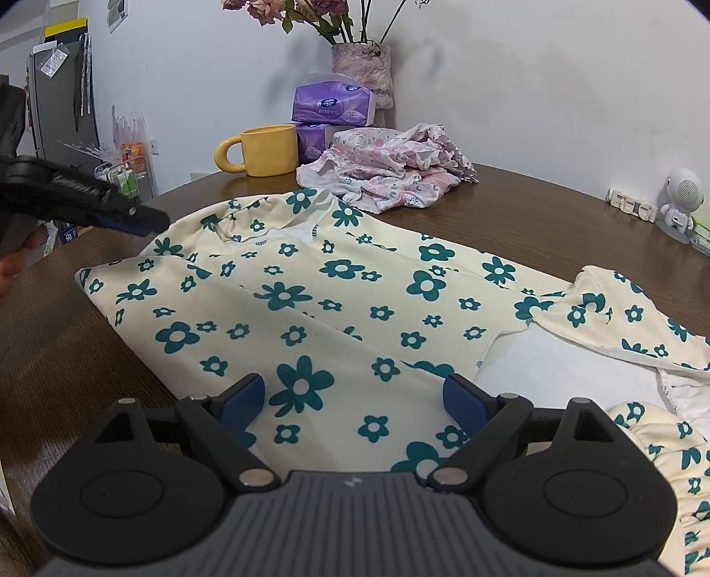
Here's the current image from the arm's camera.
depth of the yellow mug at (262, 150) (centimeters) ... 48.1
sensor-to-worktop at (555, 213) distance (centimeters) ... 39.4
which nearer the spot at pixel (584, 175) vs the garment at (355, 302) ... garment at (355, 302)
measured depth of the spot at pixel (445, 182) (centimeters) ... 41.7
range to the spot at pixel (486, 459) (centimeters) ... 6.1
